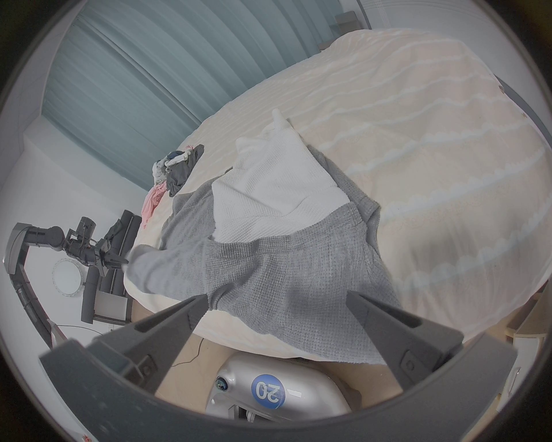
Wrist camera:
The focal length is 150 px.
Which one is more distant from the lens: the spot at (224, 119) or the spot at (410, 219)?
Answer: The spot at (224, 119)
Which one is more distant from the lens: the spot at (272, 155) or the spot at (210, 348)?
Answer: The spot at (210, 348)
Which one is more distant from the lens: the spot at (208, 323) or the spot at (306, 355)?
Answer: The spot at (208, 323)
Let me check the distance from the spot at (208, 323) to the spot at (210, 348). A rough figure will do.
Answer: ~729 mm
